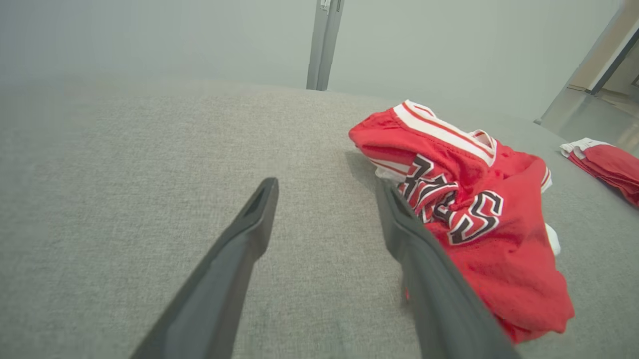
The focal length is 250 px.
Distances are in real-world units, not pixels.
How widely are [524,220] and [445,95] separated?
0.831m

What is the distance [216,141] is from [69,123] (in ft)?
0.542

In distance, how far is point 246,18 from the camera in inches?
24.46

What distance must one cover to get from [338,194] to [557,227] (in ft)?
0.835

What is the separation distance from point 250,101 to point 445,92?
775 mm

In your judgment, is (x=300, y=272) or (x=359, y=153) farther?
(x=359, y=153)

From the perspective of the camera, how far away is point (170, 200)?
0.661ft

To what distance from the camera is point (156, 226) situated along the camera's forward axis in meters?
0.183

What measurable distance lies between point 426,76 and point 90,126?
879 millimetres

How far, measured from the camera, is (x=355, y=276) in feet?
0.601

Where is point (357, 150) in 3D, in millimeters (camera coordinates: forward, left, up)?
(296, -45, 25)

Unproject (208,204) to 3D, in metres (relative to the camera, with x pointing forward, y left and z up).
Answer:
(0.204, 0.095, -0.029)

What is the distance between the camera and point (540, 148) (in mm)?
421

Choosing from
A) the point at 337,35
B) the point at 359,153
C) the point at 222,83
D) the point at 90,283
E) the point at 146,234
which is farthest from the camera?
the point at 337,35

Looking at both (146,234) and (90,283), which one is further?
(146,234)

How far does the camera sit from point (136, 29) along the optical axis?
596mm

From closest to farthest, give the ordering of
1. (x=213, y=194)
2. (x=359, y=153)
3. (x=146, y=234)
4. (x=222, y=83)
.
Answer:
1. (x=146, y=234)
2. (x=213, y=194)
3. (x=359, y=153)
4. (x=222, y=83)

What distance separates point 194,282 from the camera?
61mm

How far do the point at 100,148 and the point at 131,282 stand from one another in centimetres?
15.4

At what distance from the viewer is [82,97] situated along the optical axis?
11.93 inches

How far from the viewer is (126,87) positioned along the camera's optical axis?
341 mm

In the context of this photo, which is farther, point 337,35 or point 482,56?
point 482,56

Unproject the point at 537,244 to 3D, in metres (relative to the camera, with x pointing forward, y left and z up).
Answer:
(0.178, -0.165, -0.056)
